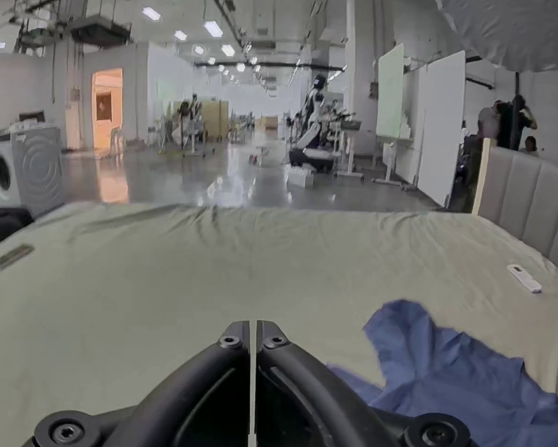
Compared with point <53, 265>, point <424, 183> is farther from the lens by 2.68 m.
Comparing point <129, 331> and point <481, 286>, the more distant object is point <481, 286>.
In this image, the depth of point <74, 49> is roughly 4.63 m.
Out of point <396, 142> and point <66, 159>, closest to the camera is point <396, 142>.
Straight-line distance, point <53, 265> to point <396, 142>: 4.45 m.
